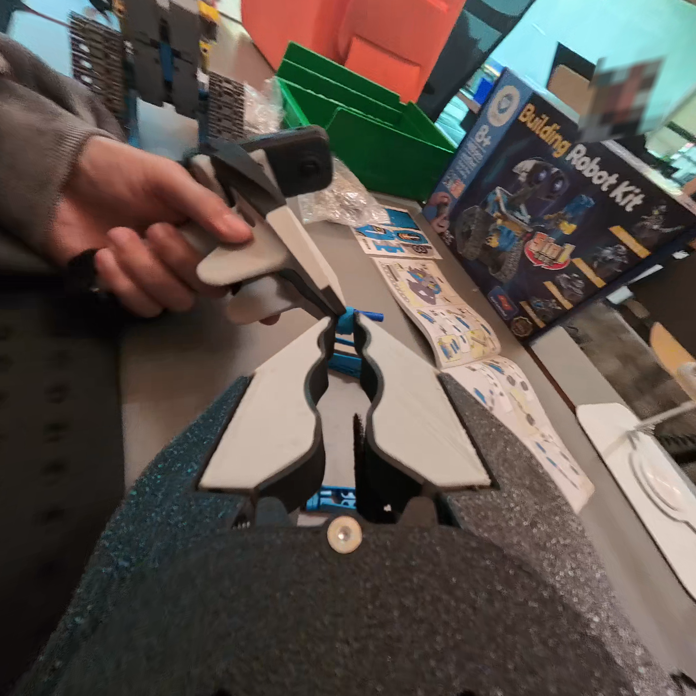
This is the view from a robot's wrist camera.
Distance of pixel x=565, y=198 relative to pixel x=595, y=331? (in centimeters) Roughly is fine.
293 cm or so.
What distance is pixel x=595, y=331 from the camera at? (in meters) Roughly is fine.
Roughly 2.59 m from the viewpoint.
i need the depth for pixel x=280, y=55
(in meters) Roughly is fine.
0.60 m from the camera.
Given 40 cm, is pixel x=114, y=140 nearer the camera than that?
Yes
